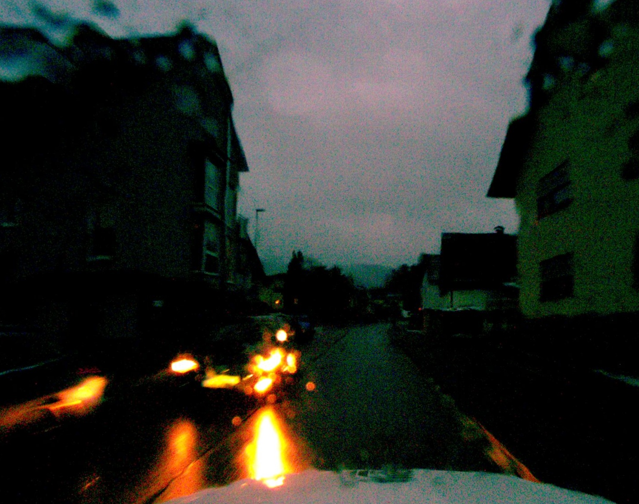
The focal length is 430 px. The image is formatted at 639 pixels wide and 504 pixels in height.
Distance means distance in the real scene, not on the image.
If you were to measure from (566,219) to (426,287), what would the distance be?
3652 cm

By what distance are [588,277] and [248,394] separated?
32.2 ft

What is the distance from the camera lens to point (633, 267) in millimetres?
9518

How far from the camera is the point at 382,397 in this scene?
7.15 m

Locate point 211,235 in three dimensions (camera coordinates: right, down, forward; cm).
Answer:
(-482, -66, 2069)

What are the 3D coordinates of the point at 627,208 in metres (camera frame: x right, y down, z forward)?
(7.53, -1.08, 9.88)

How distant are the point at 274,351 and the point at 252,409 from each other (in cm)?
110

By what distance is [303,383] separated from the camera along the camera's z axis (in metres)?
8.69

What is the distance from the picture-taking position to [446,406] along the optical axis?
6.34m

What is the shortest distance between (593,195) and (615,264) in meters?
2.18

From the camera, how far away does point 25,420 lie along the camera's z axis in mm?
4244

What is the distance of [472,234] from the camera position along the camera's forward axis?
1618 inches

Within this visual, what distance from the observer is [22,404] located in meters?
4.17

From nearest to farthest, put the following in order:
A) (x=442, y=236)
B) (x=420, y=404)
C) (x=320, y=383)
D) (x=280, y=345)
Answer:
(x=420, y=404) → (x=280, y=345) → (x=320, y=383) → (x=442, y=236)

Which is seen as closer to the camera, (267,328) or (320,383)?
(320,383)

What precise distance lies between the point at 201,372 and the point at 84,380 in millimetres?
2096

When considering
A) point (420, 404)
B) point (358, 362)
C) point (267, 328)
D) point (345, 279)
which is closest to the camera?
point (420, 404)

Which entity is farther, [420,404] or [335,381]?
[335,381]

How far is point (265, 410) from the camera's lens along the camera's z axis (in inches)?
260

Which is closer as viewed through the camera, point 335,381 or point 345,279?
point 335,381

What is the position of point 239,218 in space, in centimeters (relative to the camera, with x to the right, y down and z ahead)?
(-429, -173, 2498)

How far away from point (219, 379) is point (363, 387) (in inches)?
108

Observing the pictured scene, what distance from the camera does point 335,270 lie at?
66981 millimetres
